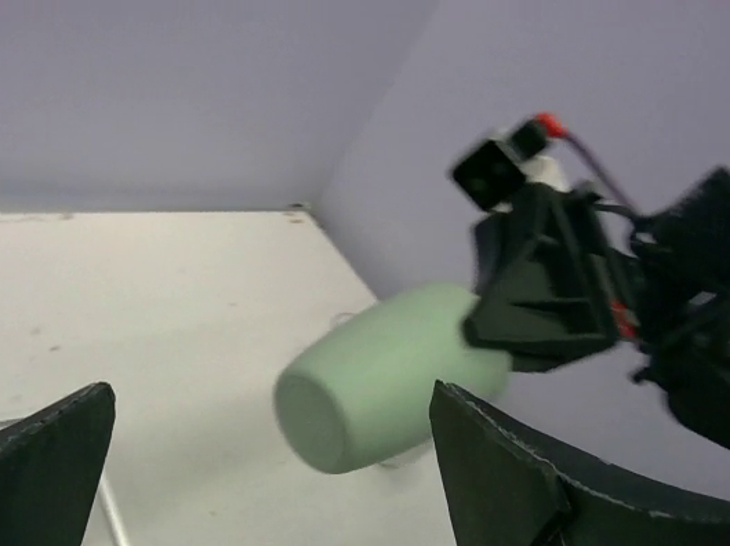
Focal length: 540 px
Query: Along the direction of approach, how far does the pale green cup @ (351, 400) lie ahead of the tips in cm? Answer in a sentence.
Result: Projected onto the approach axis, the distance from the fingertips to the pale green cup comes to 5cm.
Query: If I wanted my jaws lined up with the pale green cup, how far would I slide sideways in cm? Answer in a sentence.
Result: In the left-right direction, the pale green cup is displaced from the claw by 3cm right.
